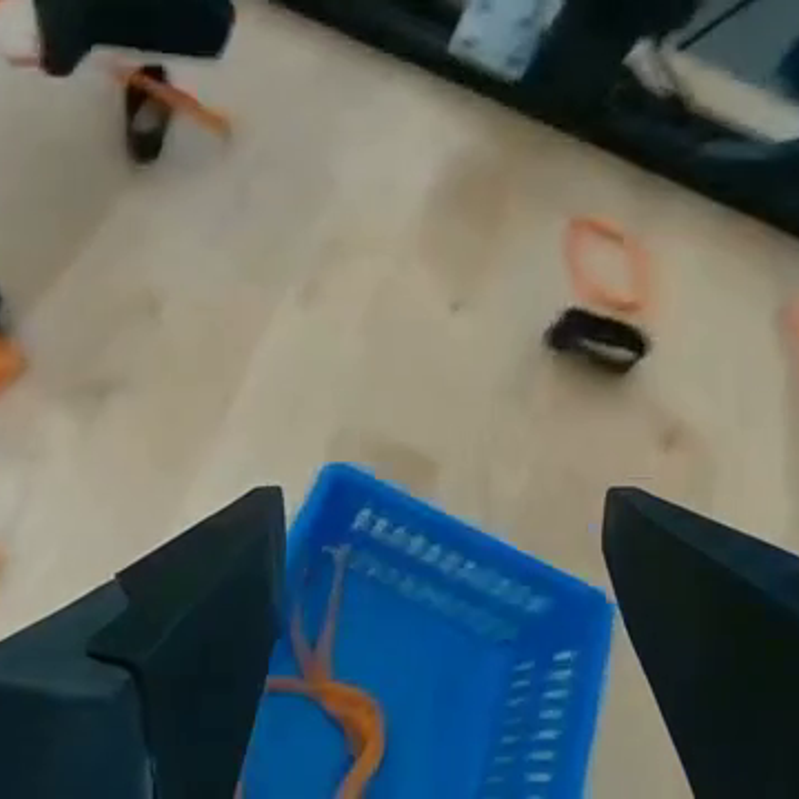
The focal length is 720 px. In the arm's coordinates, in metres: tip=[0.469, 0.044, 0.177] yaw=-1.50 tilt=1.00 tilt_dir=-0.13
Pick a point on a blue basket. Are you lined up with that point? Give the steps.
Blue basket: pixel (471, 629)
Spot straight below the gripper: (265, 748)
Offset right in the image ≈ 0.075 m
Offset up in the image ≈ 0.045 m
Image right, in the arm's axes = (cos(yaw), sin(yaw)) = (cos(-1.50), sin(-1.50)) = (0.071, -0.997)
Image up, in the arm's axes = (-sin(yaw), cos(yaw)) = (0.997, 0.071)
Move = offset right × image right + offset up × image up = 0.075 × (0.071, -0.997) + 0.045 × (0.997, 0.071) = (0.050, -0.072) m
Goal = tip + move = (0.469, 0.044) + (0.050, -0.072) = (0.519, -0.028) m
Distance to move = √(0.050² + (-0.072)²) = 0.088 m
Lined up (within 0.02 m)? 0.088 ≥ 0.02, so no
